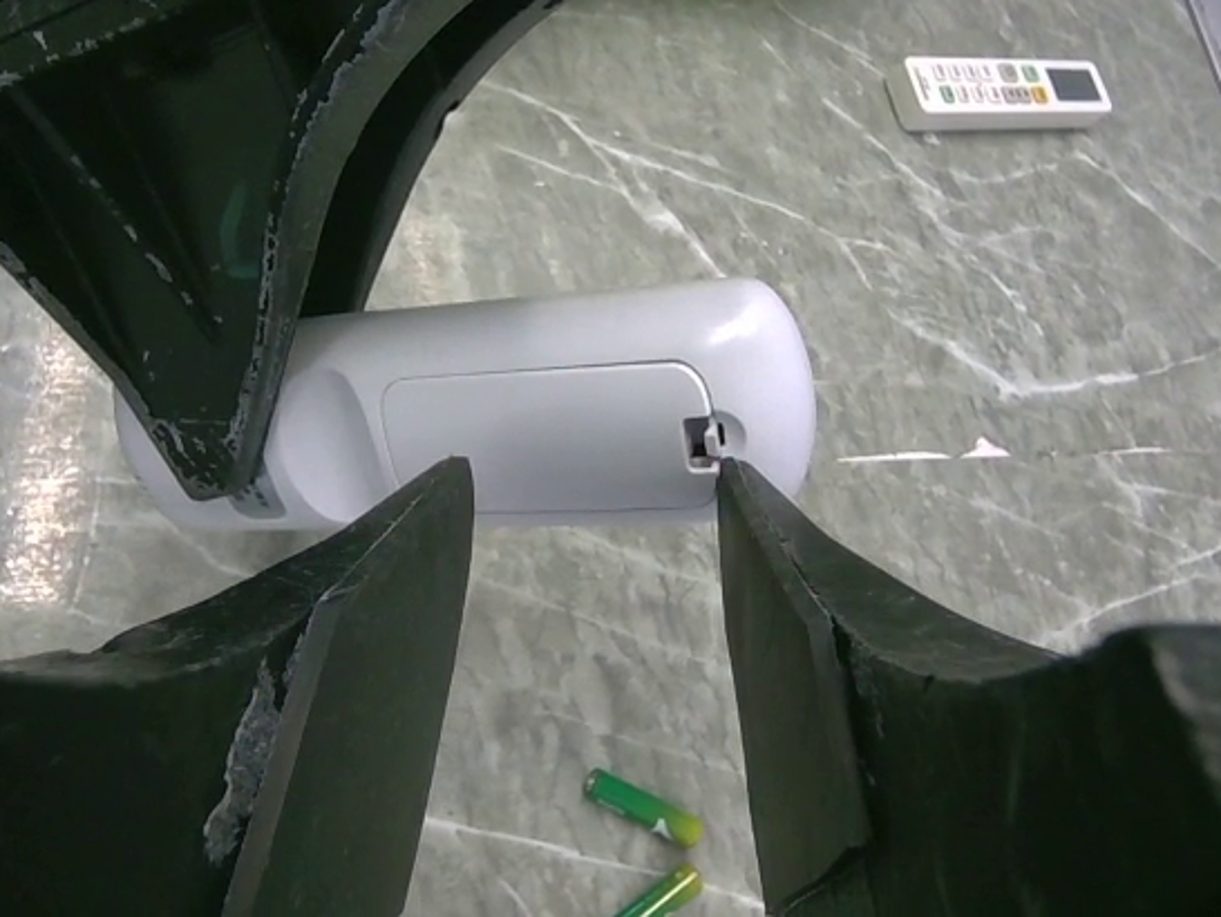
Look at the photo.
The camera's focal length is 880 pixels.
need width of the white remote control at <935, 90> 41 millimeters
What's the distance from my viewpoint to the white remote control at <935, 90>? 468 millimeters
